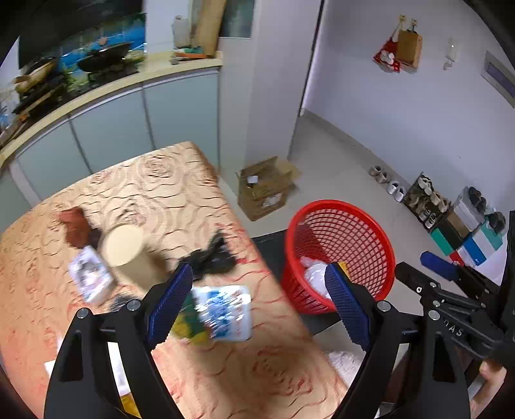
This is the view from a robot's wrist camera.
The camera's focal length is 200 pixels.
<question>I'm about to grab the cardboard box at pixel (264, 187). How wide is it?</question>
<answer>15.0 inches</answer>
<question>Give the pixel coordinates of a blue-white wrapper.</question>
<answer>(225, 309)</answer>
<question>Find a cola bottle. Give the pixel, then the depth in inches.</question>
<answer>no cola bottle in view</answer>
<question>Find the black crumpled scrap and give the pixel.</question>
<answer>(209, 258)</answer>
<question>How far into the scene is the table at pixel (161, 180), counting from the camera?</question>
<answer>13.1 inches</answer>
